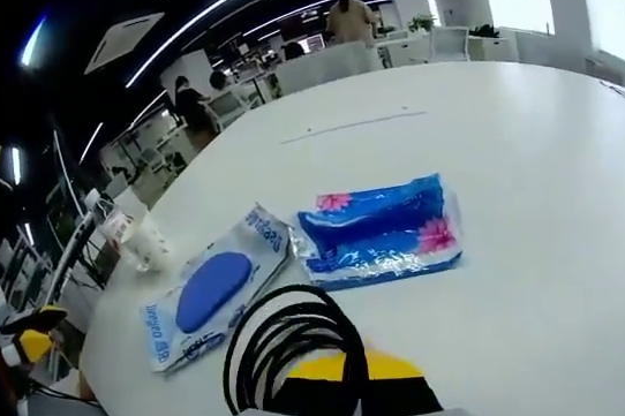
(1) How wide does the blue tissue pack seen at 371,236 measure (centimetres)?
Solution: Roughly 14.1 centimetres
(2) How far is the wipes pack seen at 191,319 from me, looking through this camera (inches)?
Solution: Roughly 7.9 inches
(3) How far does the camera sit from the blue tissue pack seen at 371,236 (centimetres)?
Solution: Roughly 20.2 centimetres
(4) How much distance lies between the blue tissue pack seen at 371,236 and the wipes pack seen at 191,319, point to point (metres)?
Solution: Roughly 0.195 metres
